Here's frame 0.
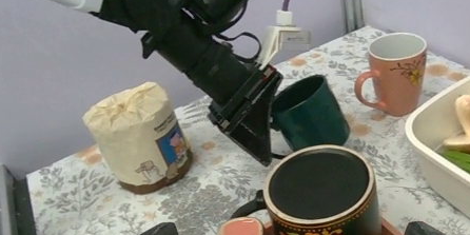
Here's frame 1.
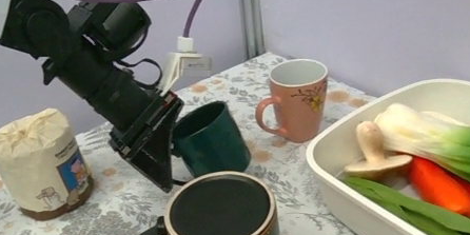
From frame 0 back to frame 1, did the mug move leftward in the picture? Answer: Yes.
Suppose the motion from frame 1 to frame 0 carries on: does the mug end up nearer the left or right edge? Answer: Right.
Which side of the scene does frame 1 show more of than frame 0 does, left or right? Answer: Right.
